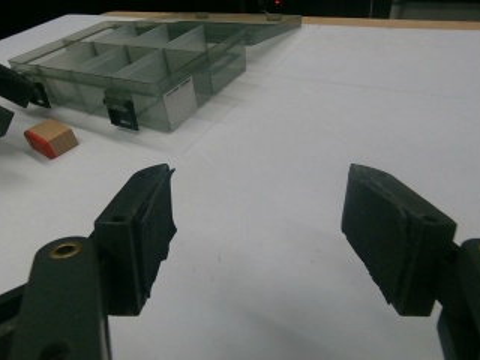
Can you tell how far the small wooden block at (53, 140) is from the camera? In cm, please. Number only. 23.8
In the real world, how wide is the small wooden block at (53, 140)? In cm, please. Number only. 3.3
